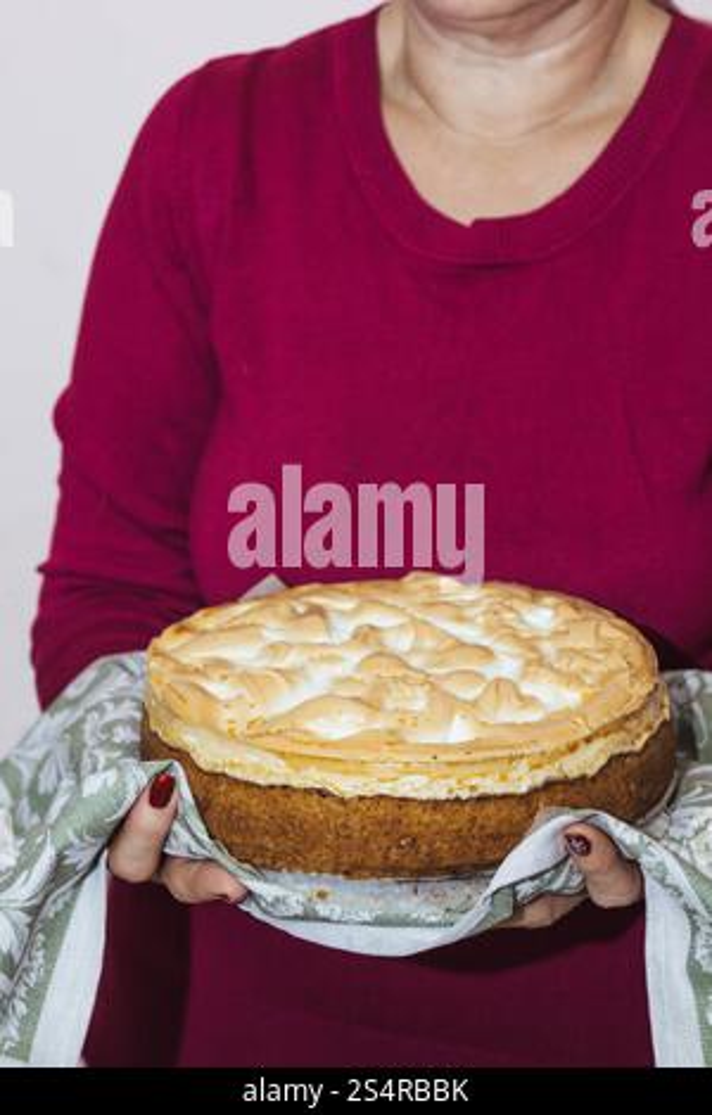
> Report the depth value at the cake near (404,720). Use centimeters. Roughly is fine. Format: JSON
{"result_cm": 134}
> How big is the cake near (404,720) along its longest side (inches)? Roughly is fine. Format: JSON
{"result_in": 10}
